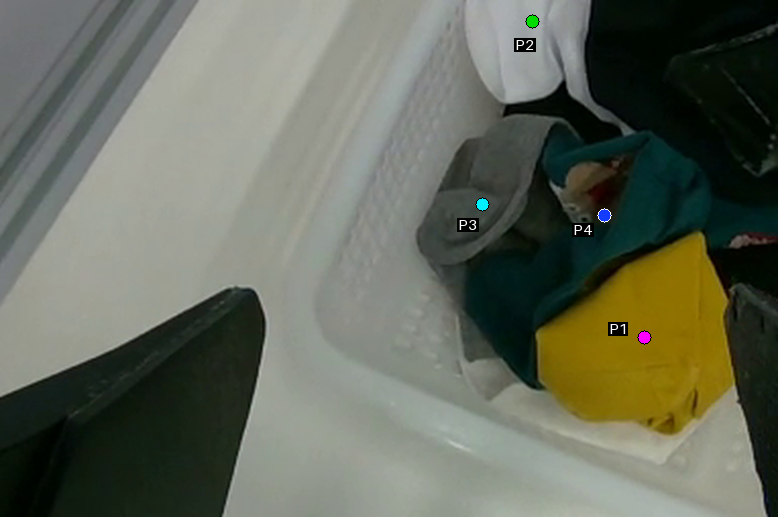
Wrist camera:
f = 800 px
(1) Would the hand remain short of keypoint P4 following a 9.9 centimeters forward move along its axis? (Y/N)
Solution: Y.
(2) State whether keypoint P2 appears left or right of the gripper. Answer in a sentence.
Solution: To line up with keypoint P2, the gripper must shift right.
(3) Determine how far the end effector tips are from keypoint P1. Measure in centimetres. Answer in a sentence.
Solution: Right now, keypoint P1 is 23.6 centimeters from the gripper tips.
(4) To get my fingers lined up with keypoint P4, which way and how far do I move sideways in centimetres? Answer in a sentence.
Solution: The sideways correction needed to align the end effector with keypoint P4 is 5.6 centimeters right.
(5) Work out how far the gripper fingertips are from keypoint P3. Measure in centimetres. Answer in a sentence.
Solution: Keypoint P3 lies roughly 25.8 centimeters from the fingertips.
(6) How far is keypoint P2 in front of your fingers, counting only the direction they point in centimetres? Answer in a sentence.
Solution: The forward offset of keypoint P2 from the gripper's fingertips along the approach axis is 26.8 centimeters.
